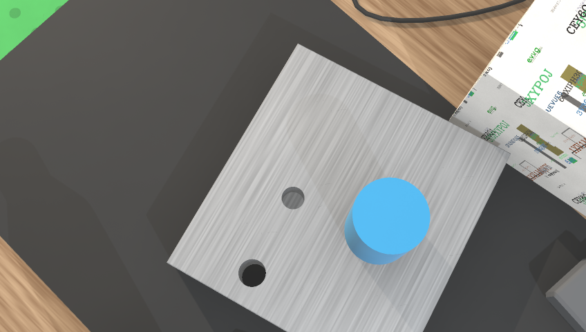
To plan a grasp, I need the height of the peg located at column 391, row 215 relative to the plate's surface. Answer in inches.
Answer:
Approx. 2.1 inches.
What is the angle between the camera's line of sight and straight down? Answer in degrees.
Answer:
Approx. 14 degrees.
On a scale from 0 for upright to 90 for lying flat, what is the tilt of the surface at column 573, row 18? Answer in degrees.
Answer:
Approx. 90 degrees.
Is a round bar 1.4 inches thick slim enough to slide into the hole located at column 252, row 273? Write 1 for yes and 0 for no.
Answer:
0
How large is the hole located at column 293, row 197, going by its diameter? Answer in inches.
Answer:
Approx. 0.6 inches.
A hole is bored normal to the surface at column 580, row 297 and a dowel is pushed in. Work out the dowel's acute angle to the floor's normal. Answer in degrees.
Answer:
Approx. 0 degrees.
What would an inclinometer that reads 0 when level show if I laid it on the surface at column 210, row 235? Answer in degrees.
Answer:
Approx. 0 degrees.
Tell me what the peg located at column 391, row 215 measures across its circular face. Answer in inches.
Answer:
Approx. 1.6 inches.
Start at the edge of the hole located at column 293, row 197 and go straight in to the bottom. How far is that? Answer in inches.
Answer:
Approx. 0.6 inches.
